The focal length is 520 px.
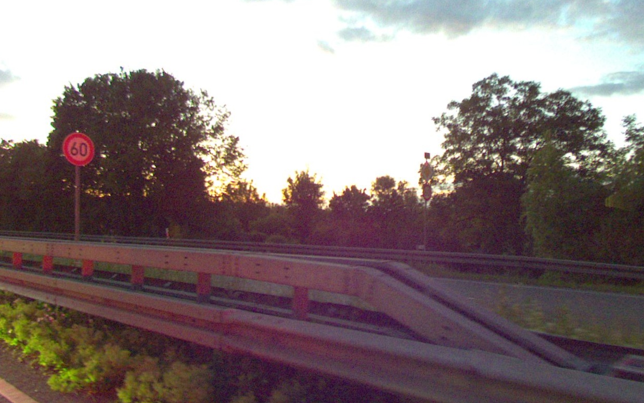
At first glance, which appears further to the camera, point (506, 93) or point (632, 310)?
point (506, 93)

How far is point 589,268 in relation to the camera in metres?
13.6

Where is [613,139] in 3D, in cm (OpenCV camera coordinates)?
(1867, -385, 3262)

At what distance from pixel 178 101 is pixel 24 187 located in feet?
65.5

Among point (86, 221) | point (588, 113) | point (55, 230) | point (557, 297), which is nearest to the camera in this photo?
point (557, 297)

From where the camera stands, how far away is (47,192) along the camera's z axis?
42207 mm

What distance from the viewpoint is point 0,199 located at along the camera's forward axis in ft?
181

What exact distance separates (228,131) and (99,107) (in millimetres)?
8680

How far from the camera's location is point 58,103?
38685 mm

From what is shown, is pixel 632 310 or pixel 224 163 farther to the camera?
pixel 224 163

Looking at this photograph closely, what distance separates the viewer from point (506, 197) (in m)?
30.8

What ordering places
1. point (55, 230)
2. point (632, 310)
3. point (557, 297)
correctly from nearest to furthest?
1. point (632, 310)
2. point (557, 297)
3. point (55, 230)

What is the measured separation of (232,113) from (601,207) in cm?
2606

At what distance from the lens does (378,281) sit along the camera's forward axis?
580 inches

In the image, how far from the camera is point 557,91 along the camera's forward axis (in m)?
32.4

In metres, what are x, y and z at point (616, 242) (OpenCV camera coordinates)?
(9.43, 1.27, 16.33)

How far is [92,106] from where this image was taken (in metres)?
38.5

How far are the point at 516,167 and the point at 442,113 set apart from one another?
627 cm

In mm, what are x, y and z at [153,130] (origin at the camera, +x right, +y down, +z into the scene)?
(-10335, -4253, 32282)

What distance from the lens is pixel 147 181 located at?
35711mm

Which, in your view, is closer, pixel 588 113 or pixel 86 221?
pixel 588 113

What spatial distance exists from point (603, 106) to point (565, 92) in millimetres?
2722

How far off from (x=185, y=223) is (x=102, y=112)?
924 cm
